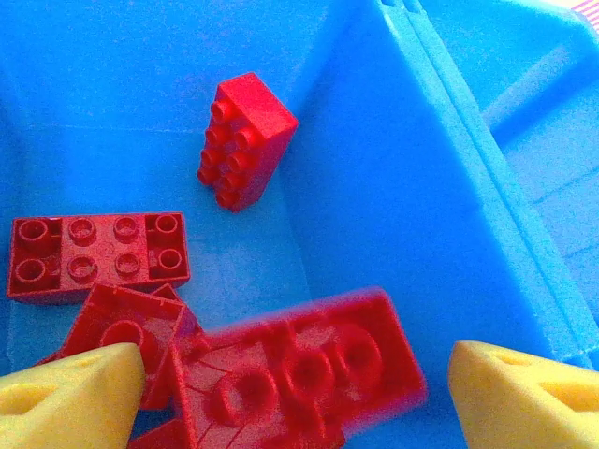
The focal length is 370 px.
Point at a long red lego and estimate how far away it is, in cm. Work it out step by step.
Location: (250, 131)
Endpoints: (208, 125), (279, 160)
Size in pixels = sqrt((279 - 208)^2 + (160 - 125)^2) = 79 px
True size ≈ 3.4 cm
Depth = focal length * true size / size in pixels = 370 * 3.4 / 79 = 15.9 cm
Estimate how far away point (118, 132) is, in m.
0.190
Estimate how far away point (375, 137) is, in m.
0.138
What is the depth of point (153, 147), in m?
0.194
